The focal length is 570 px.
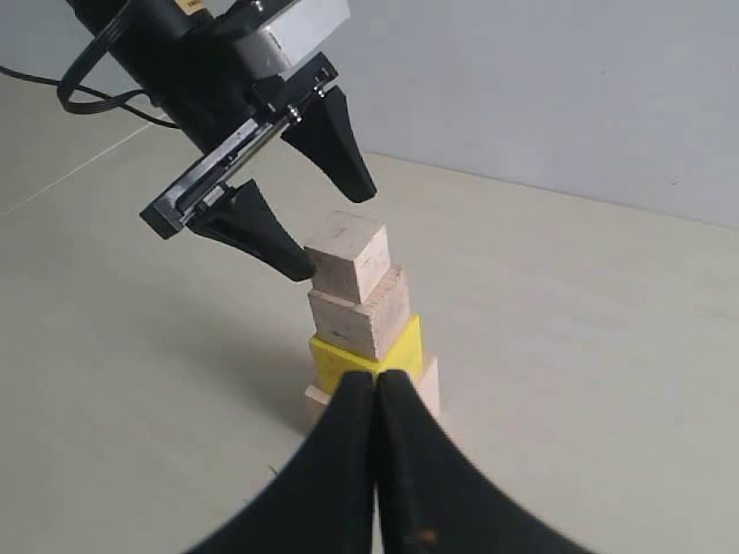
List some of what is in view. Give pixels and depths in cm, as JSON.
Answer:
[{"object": "small cube", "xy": [346, 260], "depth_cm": 34.7}]

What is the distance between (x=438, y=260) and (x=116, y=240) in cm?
42.0

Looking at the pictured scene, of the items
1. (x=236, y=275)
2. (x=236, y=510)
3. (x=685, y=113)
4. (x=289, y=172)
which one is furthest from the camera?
(x=289, y=172)

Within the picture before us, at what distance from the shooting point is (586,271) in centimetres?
63.0

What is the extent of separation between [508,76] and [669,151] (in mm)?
193

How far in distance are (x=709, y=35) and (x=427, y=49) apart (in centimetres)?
29.1

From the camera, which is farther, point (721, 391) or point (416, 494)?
point (721, 391)

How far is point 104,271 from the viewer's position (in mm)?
703

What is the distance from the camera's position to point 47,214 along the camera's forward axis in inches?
31.85

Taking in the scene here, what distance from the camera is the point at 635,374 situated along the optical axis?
529 mm

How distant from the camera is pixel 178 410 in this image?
21.47 inches

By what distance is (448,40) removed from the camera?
0.67 metres

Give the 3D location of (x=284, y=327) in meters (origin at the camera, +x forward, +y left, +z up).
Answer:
(0.609, 0.090, -0.079)

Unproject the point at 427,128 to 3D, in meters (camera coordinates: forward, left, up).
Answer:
(0.761, -0.080, 0.167)

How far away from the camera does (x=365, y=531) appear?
69 millimetres

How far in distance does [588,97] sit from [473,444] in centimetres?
39.3

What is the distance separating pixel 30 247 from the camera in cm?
75.6

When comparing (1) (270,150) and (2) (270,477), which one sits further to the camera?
(1) (270,150)
